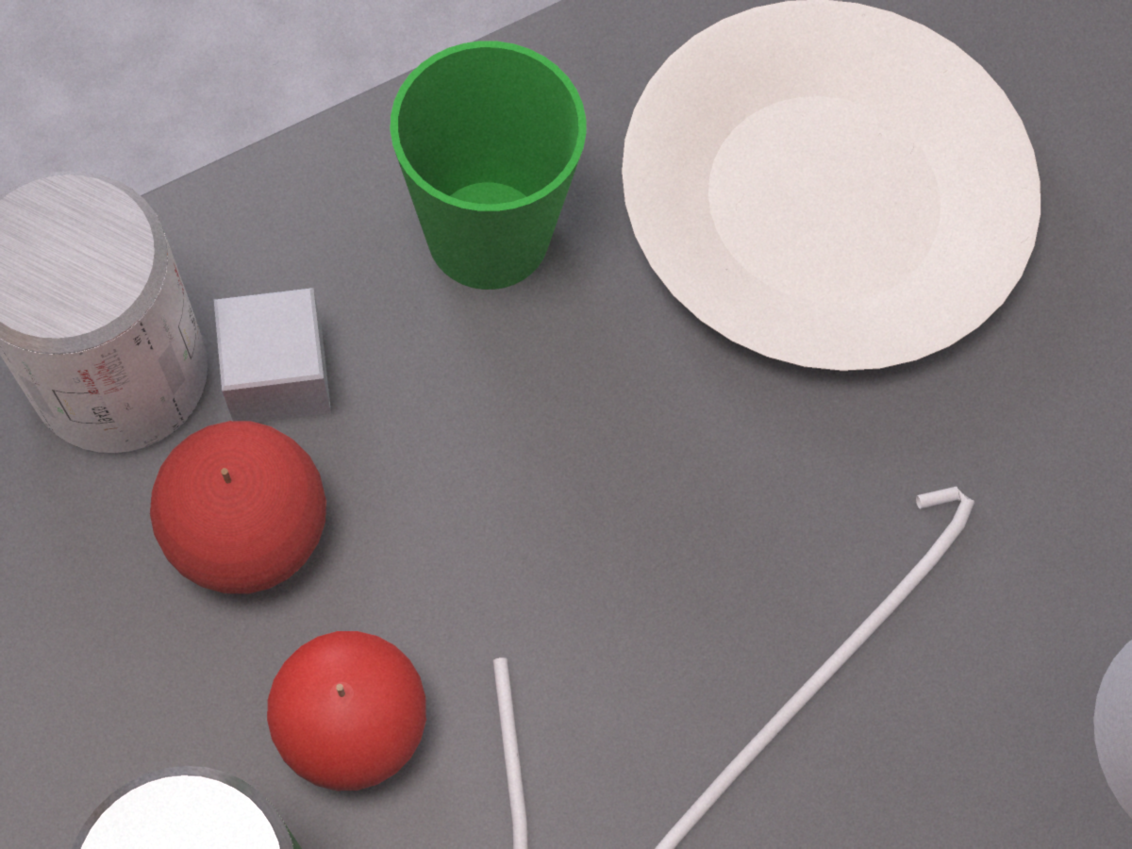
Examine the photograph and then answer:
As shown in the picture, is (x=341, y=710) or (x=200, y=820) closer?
(x=200, y=820)

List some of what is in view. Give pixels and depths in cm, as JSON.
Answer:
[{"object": "cube", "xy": [272, 356], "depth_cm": 70.8}, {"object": "cup", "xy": [488, 154], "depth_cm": 76.4}]

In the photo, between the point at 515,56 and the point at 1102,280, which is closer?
the point at 515,56

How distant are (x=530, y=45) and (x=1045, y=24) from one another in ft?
0.790

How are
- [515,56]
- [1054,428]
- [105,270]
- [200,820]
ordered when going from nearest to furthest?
1. [200,820]
2. [105,270]
3. [515,56]
4. [1054,428]

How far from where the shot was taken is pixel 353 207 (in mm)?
779

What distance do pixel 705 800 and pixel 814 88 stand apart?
12.82 inches

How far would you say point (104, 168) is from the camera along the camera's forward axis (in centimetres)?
160.0

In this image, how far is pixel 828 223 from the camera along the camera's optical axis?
78.2cm

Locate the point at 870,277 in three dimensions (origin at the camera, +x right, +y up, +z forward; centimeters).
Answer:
(13.2, 6.4, 77.3)

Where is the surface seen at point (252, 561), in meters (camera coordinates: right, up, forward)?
(-0.118, -0.052, 0.669)

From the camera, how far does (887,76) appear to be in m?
0.803

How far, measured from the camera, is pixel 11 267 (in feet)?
2.103

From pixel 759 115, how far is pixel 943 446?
17.2 cm

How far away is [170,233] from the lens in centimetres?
77.1

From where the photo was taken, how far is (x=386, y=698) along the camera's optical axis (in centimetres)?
64.8

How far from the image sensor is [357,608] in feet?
2.340

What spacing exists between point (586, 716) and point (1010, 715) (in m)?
0.169
